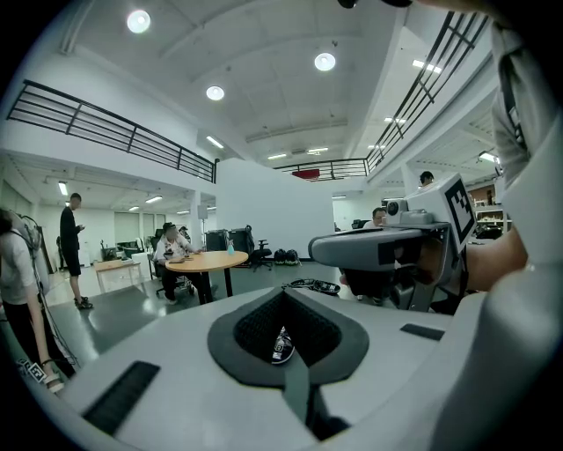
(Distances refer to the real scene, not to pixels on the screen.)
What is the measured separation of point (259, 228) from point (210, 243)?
1598 millimetres

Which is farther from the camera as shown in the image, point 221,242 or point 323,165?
point 323,165

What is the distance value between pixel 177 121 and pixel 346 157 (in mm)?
8638

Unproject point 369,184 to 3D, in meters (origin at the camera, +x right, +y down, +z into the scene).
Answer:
(3.498, -1.529, 4.612)

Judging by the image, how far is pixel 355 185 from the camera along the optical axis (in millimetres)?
5018

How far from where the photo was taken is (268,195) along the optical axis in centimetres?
403.5

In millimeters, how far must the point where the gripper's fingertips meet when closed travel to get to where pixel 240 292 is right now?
2344

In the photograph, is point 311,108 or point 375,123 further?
point 311,108

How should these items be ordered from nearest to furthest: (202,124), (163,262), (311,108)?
(163,262) < (202,124) < (311,108)

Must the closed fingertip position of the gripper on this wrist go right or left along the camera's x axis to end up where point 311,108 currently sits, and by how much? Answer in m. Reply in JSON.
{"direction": "right", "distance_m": 1.264}

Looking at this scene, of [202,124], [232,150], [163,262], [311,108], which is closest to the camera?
[163,262]

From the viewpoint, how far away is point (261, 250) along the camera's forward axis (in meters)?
3.390

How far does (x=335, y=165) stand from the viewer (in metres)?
5.266

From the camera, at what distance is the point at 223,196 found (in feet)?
14.384

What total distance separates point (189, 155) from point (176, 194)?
1348 millimetres

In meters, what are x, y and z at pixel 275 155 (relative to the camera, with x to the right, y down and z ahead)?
(-0.355, -4.229, 7.802)

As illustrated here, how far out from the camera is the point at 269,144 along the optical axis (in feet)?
22.719

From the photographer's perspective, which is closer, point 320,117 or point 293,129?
point 320,117

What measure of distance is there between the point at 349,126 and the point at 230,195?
6.454 m

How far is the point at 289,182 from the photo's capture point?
12.956 ft

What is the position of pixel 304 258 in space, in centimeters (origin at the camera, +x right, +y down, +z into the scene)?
(68.0, 103.4, 378.6)

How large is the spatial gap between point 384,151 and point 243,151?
6.409 meters

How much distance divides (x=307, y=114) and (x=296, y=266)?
616.1 centimetres

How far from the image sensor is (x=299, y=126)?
18.604 ft

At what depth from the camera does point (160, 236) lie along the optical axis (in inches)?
76.76

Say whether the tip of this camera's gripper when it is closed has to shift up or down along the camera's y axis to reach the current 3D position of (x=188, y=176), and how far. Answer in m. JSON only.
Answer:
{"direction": "up", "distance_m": 1.455}

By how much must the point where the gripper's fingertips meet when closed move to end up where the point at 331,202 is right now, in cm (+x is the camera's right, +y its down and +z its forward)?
(145.2, -67.1, 364.9)
